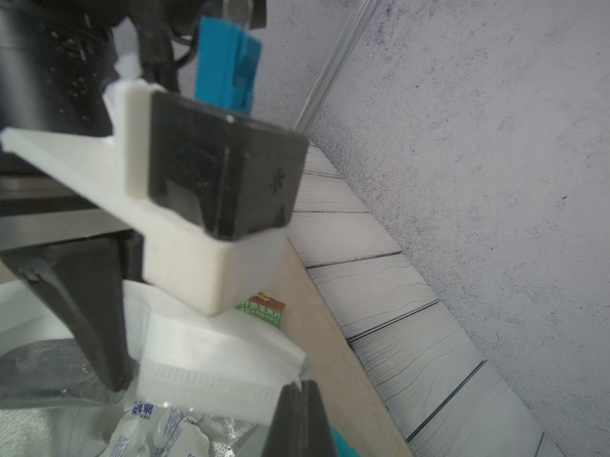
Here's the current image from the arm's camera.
the spot at pixel (48,107) z distance from camera (m) = 0.091
depth reading for the spot at pixel (81,288) (m) = 0.092
the spot at pixel (594,66) range from camera (m) = 0.395
